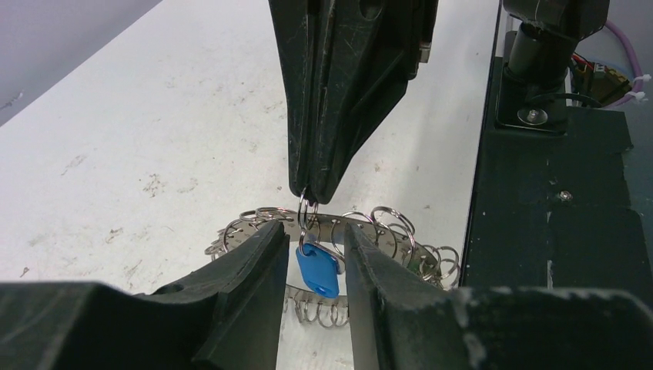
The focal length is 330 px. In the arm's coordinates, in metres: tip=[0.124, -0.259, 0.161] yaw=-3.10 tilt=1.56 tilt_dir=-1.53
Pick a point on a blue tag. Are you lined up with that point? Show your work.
Blue tag: at (318, 265)
Where the gripper would land if lowered vertically: (315, 232)
Offset right in the image: about 0.000 m
Offset up in the image: about -0.010 m
Image right, in the arm's axes = (cos(yaw), sin(yaw)) = (cos(-3.10), sin(-3.10)) = (-0.999, -0.042)
Image up, in the arm's axes = (-sin(yaw), cos(yaw)) = (0.042, -0.999)
Move = offset right * image right + offset up * image up = 0.000 * (-0.999, -0.042) + (-0.010) * (0.042, -0.999) = (0.000, 0.010) m
New position = tip + move = (0.124, -0.259) + (0.000, 0.010) = (0.124, -0.249) m
Distance to move = sqrt(0.000^2 + 0.010^2) = 0.010 m
Lined up (within 0.02 m)? 0.010 < 0.02, so yes
